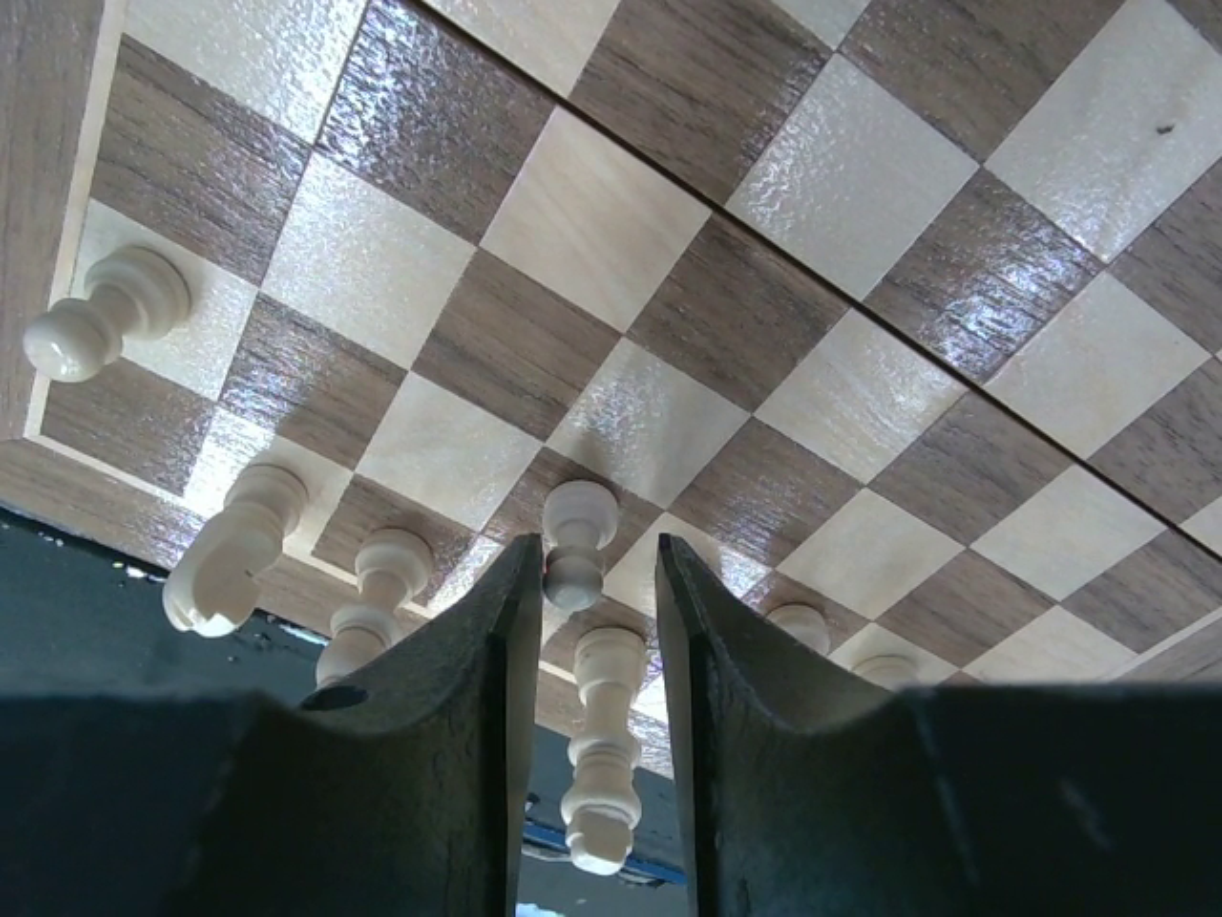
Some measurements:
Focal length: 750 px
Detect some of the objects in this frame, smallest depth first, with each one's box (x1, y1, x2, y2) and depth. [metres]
1. white chess pawn: [23, 246, 191, 382], 0.128 m
2. wooden chess board: [0, 0, 1222, 732], 0.134 m
3. white chess pawn: [162, 464, 307, 636], 0.136 m
4. white chess pawn: [561, 629, 647, 875], 0.150 m
5. white chess pawn: [542, 481, 619, 613], 0.156 m
6. white chess pawn: [315, 529, 433, 688], 0.165 m

